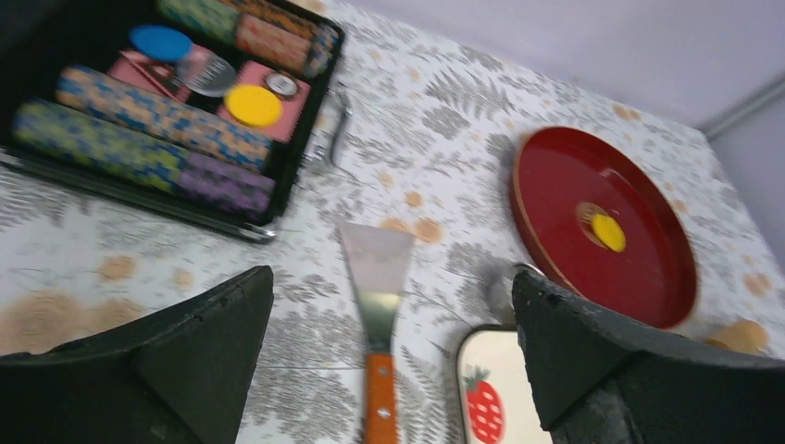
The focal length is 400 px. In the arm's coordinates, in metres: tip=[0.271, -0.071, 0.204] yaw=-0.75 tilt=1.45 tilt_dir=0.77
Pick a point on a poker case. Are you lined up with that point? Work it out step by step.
Poker case: at (64, 32)
Going straight down, the gripper lands at: (296, 377)
Offset right in the picture ≈ -0.230 m
Offset up in the picture ≈ 0.244 m
Picture right, in the arm's axes = (cos(yaw), sin(yaw)) = (cos(-0.75), sin(-0.75)) = (0.732, -0.682)
Picture up, in the arm's axes = (-sin(yaw), cos(yaw)) = (0.682, 0.732)
Move = offset right × picture right + offset up × picture up = -0.230 × (0.732, -0.682) + 0.244 × (0.682, 0.732) = (-0.002, 0.335) m
Goal = tip + move = (0.271, -0.071) + (-0.002, 0.335) = (0.269, 0.264) m
Length of the move = √((-0.002)² + 0.335²) = 0.335 m
Lined up (within 0.02 m)? 0.335 ≥ 0.02, so no
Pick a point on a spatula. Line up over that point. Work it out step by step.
Spatula: at (377, 247)
Going straight down, the gripper lands at: (296, 377)
Offset right in the picture ≈ 0.062 m
Offset up in the picture ≈ 0.126 m
Picture right, in the arm's axes = (cos(yaw), sin(yaw)) = (cos(-0.75), sin(-0.75)) = (0.732, -0.682)
Picture up, in the arm's axes = (-sin(yaw), cos(yaw)) = (0.682, 0.732)
Move = offset right × picture right + offset up × picture up = 0.062 × (0.732, -0.682) + 0.126 × (0.682, 0.732) = (0.131, 0.050) m
Goal = tip + move = (0.271, -0.071) + (0.131, 0.050) = (0.402, -0.021) m
Length of the move = √(0.131² + 0.050²) = 0.140 m
Lined up before moving (within 0.02 m)? 0.140 ≥ 0.02, so no
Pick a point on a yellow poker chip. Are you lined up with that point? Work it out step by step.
Yellow poker chip: at (255, 106)
Going straight down, the gripper lands at: (296, 377)
Offset right in the picture ≈ -0.075 m
Offset up in the picture ≈ 0.232 m
Picture right, in the arm's axes = (cos(yaw), sin(yaw)) = (cos(-0.75), sin(-0.75)) = (0.732, -0.682)
Picture up, in the arm's axes = (-sin(yaw), cos(yaw)) = (0.682, 0.732)
Move = offset right × picture right + offset up × picture up = -0.075 × (0.732, -0.682) + 0.232 × (0.682, 0.732) = (0.103, 0.221) m
Goal = tip + move = (0.271, -0.071) + (0.103, 0.221) = (0.374, 0.150) m
Length of the move = √(0.103² + 0.221²) = 0.244 m
Lined up (within 0.02 m)? 0.244 ≥ 0.02, so no
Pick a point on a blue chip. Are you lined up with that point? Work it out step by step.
Blue chip: at (159, 42)
Going straight down, the gripper lands at: (296, 377)
Offset right in the picture ≈ -0.173 m
Offset up in the picture ≈ 0.282 m
Picture right, in the arm's axes = (cos(yaw), sin(yaw)) = (cos(-0.75), sin(-0.75)) = (0.732, -0.682)
Picture up, in the arm's axes = (-sin(yaw), cos(yaw)) = (0.682, 0.732)
Move = offset right × picture right + offset up × picture up = -0.173 × (0.732, -0.682) + 0.282 × (0.682, 0.732) = (0.066, 0.324) m
Goal = tip + move = (0.271, -0.071) + (0.066, 0.324) = (0.337, 0.253) m
Length of the move = √(0.066² + 0.324²) = 0.331 m
Lined up (within 0.02 m)? 0.331 ≥ 0.02, so no
